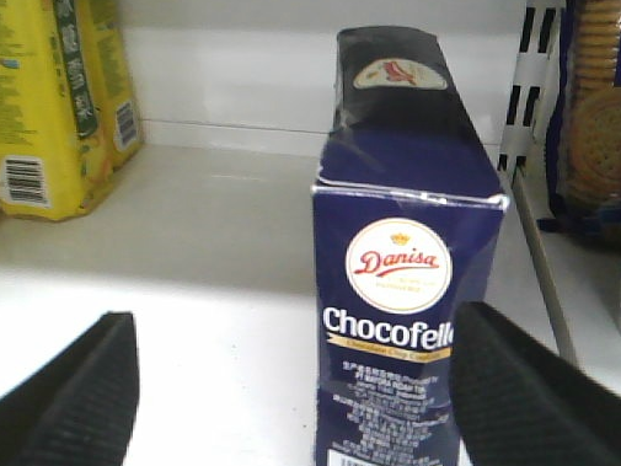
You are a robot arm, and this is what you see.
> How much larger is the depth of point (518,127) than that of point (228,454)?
194 millimetres
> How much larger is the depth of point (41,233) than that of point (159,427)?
120 millimetres
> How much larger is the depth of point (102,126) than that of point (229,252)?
52 millimetres
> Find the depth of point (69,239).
343 millimetres
